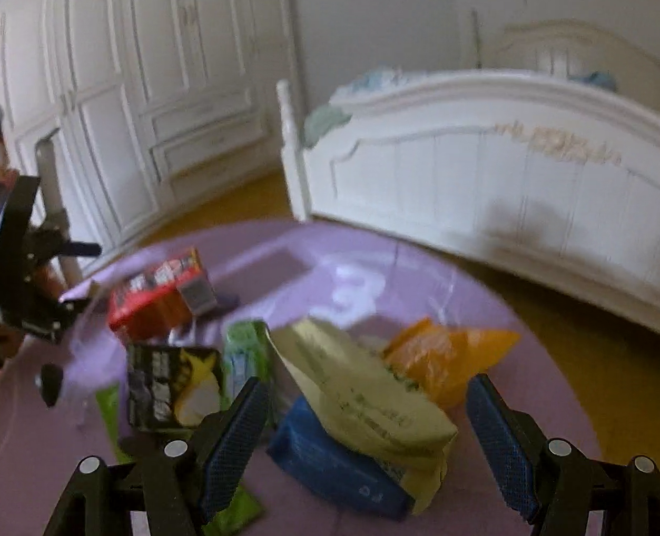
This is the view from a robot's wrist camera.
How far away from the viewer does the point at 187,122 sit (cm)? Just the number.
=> 189.5
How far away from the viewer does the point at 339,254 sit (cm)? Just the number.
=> 28.4
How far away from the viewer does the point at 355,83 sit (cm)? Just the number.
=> 105.0
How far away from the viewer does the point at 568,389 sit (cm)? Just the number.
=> 13.9
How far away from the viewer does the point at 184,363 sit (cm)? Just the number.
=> 18.3
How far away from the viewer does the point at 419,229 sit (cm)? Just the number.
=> 104.8
